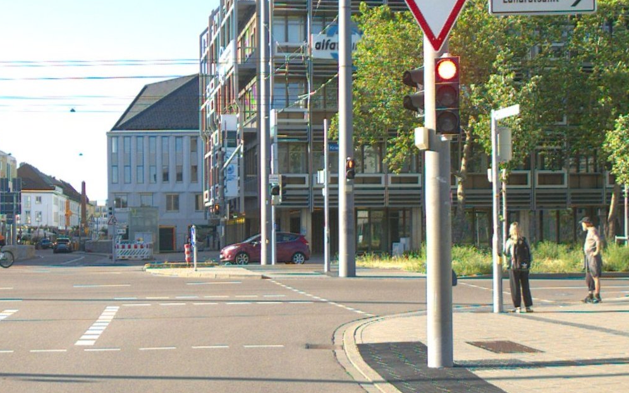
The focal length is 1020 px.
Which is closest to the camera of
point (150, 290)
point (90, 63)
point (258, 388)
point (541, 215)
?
point (258, 388)

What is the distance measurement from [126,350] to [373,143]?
159 ft

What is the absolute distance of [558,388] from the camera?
963 cm

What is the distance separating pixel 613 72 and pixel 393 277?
108ft

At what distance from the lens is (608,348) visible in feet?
42.1

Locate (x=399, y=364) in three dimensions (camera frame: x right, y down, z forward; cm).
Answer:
(96, 180, 1154)

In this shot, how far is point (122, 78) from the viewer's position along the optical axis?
3677 cm

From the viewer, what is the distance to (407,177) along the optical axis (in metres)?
68.6

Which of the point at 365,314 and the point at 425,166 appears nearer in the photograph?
the point at 365,314

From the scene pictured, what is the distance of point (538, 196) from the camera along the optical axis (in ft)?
229

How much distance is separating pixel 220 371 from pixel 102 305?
31.7 feet

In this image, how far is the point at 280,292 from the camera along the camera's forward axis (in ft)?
78.1

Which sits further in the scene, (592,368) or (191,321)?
(191,321)

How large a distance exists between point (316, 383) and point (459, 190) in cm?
5457

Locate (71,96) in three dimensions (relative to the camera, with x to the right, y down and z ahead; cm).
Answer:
(-805, -316, 3347)

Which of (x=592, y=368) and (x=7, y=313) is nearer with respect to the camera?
(x=592, y=368)

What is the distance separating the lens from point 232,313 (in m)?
18.5

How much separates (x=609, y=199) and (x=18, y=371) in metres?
64.8

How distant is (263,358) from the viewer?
1207 cm

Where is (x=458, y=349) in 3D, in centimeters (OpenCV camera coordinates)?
(175, 180, 1269)

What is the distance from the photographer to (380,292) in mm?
23827

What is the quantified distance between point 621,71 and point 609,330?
45.0 metres

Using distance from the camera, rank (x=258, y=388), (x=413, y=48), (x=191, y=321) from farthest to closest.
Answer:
1. (x=413, y=48)
2. (x=191, y=321)
3. (x=258, y=388)
